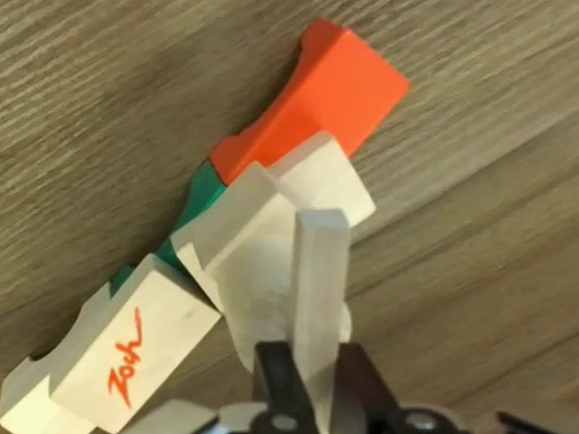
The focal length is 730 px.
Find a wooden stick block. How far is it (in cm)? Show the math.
Position in the image: (158, 318)
Edges: (95, 318), (165, 379)
Apparent size = √((165 − 95)² + (379 − 318)²) = 93 px
Physical size ≈ 3.2 cm
Depth = focal length × physical size / apparent size = 730 × 3.2 / 93 = 25.1 cm
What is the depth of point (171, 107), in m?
0.248
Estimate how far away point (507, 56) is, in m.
0.256
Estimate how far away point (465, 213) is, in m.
0.285
